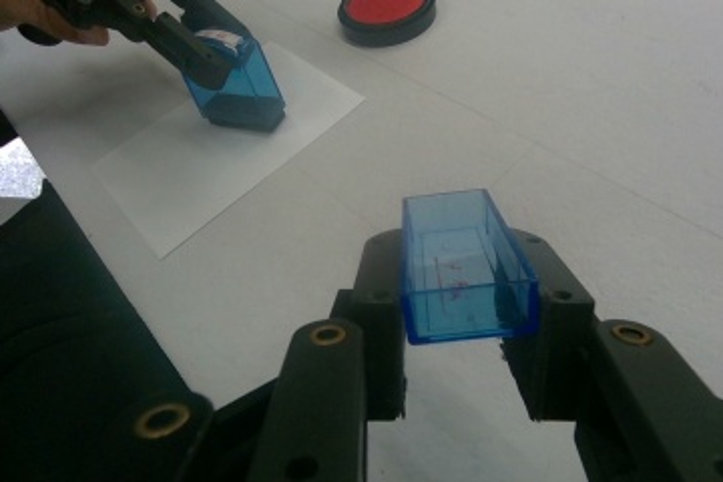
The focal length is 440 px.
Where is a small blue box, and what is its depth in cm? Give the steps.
Pixel: (244, 105)
Endpoints: (229, 124), (246, 37)
Apparent size = sqrt((246 - 229)**2 + (124 - 37)**2) = 89 px
True size ~ 5.1 cm
Distance from the camera = focal length * true size / apparent size = 440 * 5.1 / 89 = 25.2 cm
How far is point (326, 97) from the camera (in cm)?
27.4
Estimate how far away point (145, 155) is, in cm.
27.0
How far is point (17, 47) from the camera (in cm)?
36.6
